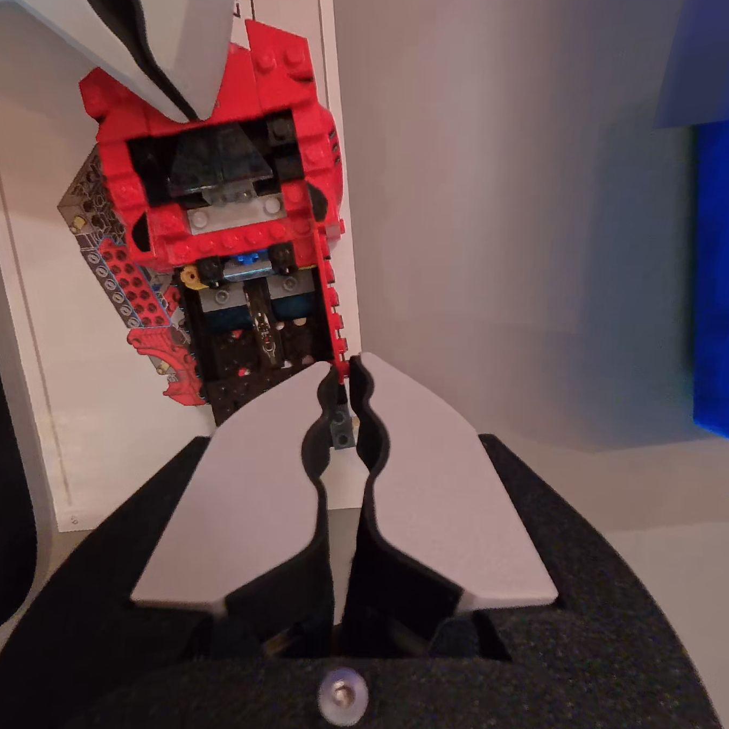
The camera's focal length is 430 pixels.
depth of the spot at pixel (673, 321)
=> 17.4 cm
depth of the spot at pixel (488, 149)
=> 16.5 cm
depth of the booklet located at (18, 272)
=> 15.7 cm
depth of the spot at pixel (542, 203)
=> 16.7 cm
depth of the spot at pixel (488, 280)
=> 16.9 cm
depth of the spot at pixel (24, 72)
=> 15.1 cm
